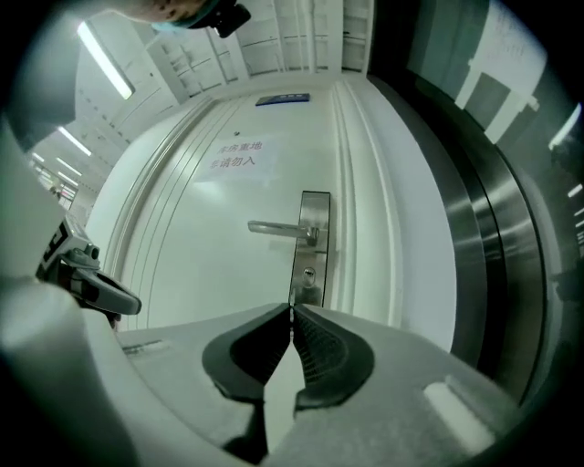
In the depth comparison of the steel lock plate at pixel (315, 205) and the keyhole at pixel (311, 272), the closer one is the keyhole.
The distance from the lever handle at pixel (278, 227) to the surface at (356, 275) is 16.5cm.
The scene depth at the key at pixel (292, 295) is 25.4cm.
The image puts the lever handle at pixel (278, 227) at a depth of 24.7cm.
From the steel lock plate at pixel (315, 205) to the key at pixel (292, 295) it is 20.5cm.
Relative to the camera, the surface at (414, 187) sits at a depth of 28.0cm.
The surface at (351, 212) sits 27.4cm from the camera.
